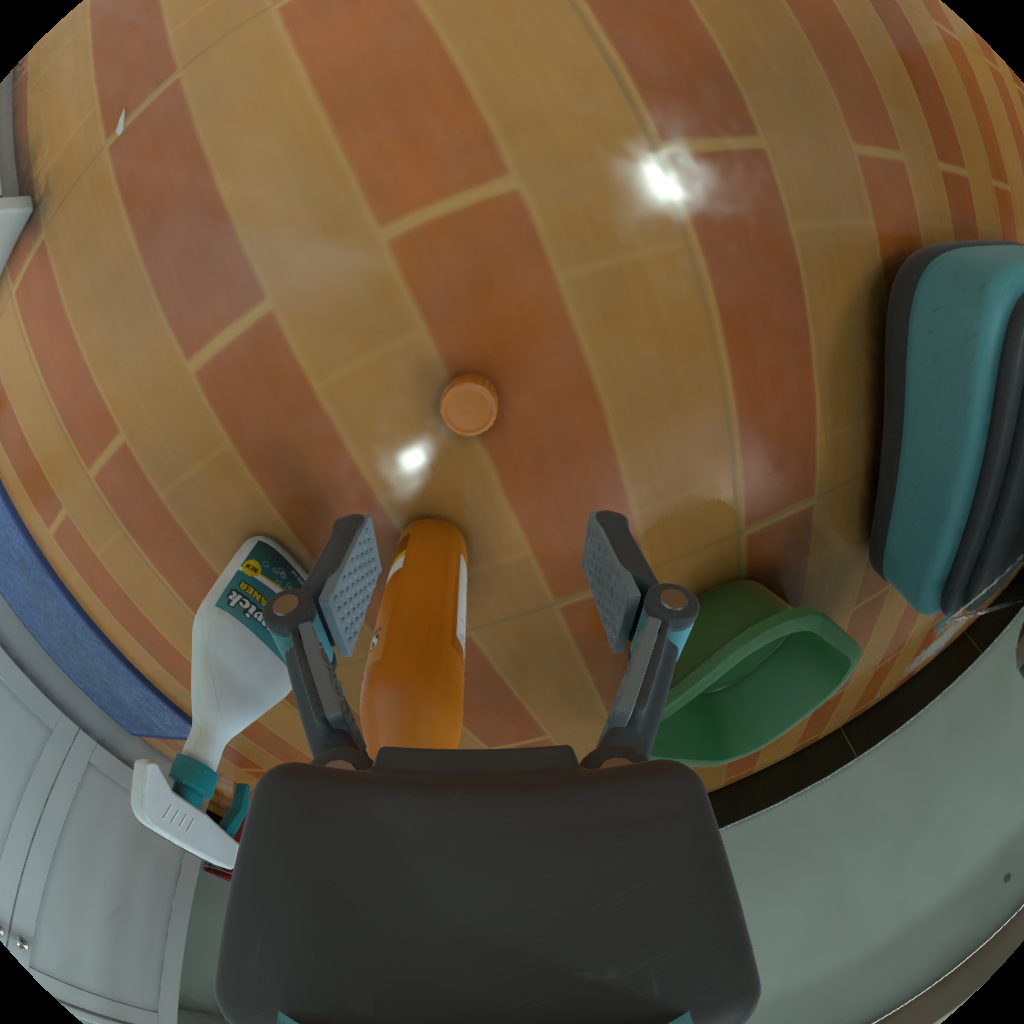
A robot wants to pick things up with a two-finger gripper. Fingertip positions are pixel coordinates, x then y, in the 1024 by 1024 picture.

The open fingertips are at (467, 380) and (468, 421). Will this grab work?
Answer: No

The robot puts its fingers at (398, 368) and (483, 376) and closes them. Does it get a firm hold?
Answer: No

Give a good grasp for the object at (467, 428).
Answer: [[426, 396], [509, 407]]

